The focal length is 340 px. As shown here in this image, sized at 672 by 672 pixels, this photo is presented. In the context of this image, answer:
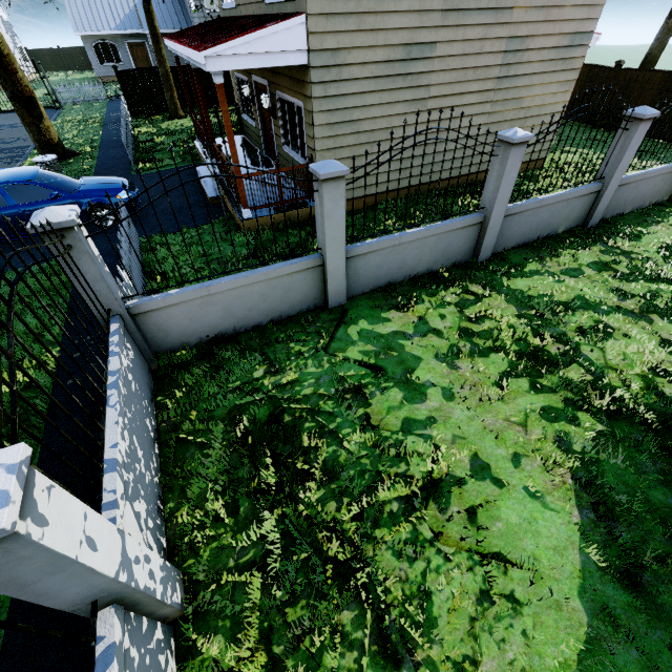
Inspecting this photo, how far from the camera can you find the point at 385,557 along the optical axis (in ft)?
10.8

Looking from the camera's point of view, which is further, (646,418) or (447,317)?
(447,317)

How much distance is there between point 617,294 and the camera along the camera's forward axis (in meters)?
6.12

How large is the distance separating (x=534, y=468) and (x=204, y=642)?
371 centimetres

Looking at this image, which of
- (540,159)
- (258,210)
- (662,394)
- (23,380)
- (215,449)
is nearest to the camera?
(215,449)

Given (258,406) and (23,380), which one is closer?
(258,406)

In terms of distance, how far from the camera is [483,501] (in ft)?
11.8

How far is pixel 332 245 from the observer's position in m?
5.25

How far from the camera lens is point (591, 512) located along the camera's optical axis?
11.5 ft

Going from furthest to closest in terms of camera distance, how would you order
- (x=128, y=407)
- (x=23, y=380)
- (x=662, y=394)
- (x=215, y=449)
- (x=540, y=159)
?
(x=540, y=159) > (x=23, y=380) > (x=662, y=394) > (x=215, y=449) > (x=128, y=407)

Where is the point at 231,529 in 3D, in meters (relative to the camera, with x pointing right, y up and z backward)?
(-1.11, -2.06, -3.57)

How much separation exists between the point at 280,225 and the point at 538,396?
670 cm

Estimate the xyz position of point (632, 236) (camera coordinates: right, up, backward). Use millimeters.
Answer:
(6769, 2264, -7668)

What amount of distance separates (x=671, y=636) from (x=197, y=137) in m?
16.6

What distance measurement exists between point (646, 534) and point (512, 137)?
18.4ft

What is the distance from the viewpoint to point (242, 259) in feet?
24.4

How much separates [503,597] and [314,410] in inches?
107

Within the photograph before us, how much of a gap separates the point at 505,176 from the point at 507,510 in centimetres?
532

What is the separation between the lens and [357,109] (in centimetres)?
752

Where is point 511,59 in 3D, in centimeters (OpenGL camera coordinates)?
(434, 683, -829)

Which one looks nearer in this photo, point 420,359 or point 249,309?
point 420,359

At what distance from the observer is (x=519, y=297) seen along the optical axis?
6.15 meters

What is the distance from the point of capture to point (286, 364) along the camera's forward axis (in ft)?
16.9
